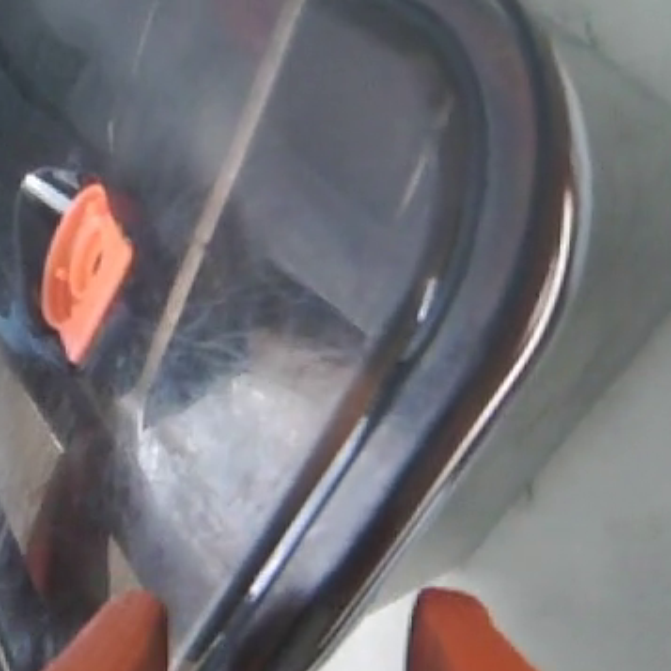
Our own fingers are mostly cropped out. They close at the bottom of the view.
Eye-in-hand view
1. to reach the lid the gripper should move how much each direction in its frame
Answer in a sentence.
The gripper-frame move from the fingertips to the lid is 1.6 cm left, 1.9 cm up and 3.7 cm forward.
